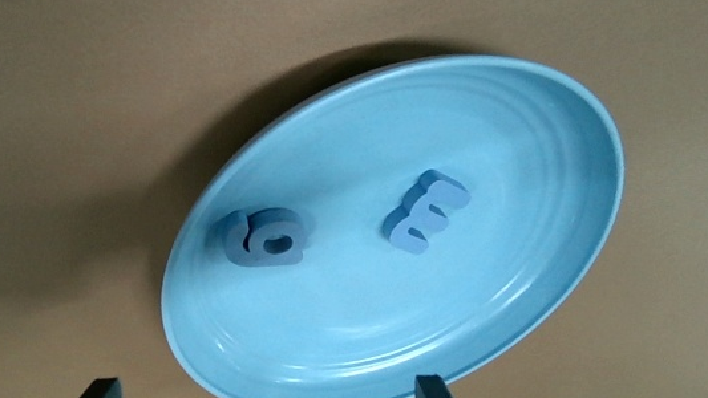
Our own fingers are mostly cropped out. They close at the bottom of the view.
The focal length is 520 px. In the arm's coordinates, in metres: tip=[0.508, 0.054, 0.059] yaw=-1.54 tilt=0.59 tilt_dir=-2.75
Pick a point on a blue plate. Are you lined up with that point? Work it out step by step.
Blue plate: pixel (276, 349)
Spot straight below the gripper: (244, 269)
Error right in the image: about 0.010 m
Error up in the image: about -0.058 m
Image right, in the arm's axes = (cos(yaw), sin(yaw)) = (cos(-1.54), sin(-1.54)) = (0.031, -1.000)
Image up, in the arm's axes = (-sin(yaw), cos(yaw)) = (1.000, 0.031)
Move = error right * image right + error up * image up = 0.010 * (0.031, -1.000) + (-0.058) * (1.000, 0.031) = (-0.058, -0.012) m
Goal = tip + move = (0.508, 0.054) + (-0.058, -0.012) = (0.450, 0.042) m
Length of the move = sqrt((-0.058)^2 + (-0.012)^2) = 0.059 m
Lined up (within 0.02 m)? 0.059 >= 0.02, so no
